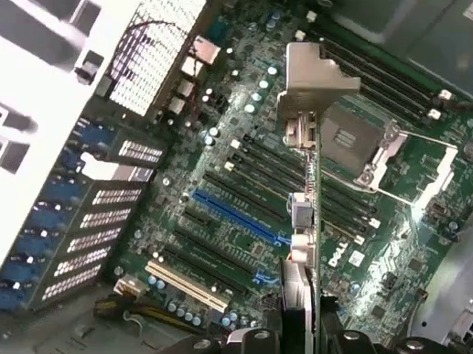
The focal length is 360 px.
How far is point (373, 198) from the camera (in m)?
0.349
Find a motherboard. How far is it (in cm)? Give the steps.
Position in the image: (406, 164)
Edge pixels: (169, 123), (436, 268)
Size in the image = √((436 − 169)² + (268 − 123)²) = 304 px
True size ≈ 29.6 cm
Distance = focal length × true size ÷ size in the image = 360 × 29.6 ÷ 304 = 35.1 cm
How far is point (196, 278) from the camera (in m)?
0.353
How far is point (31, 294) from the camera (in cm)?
24.6
